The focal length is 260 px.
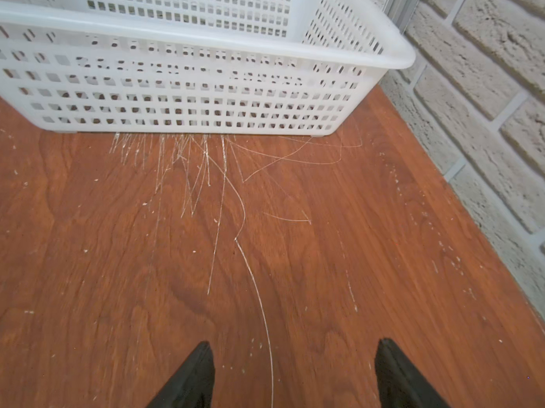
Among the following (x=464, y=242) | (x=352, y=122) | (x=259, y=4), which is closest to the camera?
(x=464, y=242)

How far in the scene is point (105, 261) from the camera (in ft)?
0.62

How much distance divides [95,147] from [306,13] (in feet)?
1.04

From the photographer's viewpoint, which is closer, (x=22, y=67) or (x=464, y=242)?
(x=22, y=67)

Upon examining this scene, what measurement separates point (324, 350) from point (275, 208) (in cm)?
11.1

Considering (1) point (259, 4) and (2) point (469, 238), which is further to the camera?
(1) point (259, 4)

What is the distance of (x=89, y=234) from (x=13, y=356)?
0.07 m

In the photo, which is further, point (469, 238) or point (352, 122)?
point (352, 122)

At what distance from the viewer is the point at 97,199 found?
21.3 centimetres

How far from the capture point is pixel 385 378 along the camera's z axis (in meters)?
0.09

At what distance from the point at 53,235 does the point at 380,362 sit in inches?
8.40

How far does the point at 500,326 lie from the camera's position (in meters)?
0.20

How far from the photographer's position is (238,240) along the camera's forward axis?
0.21m

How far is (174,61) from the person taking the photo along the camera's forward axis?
184mm

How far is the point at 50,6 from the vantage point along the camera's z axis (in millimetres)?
292

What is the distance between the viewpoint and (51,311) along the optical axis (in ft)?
0.55

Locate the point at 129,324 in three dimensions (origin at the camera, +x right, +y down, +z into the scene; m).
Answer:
(-0.085, 0.068, 0.168)

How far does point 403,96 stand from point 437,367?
388 millimetres

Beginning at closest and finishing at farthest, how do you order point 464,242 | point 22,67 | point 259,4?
1. point 22,67
2. point 464,242
3. point 259,4

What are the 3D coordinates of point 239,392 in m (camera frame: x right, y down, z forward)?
(-0.018, 0.102, 0.155)

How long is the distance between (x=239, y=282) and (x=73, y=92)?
17.1cm

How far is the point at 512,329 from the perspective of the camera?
203mm

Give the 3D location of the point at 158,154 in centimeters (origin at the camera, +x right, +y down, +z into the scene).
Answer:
(-10.1, -4.2, 24.8)
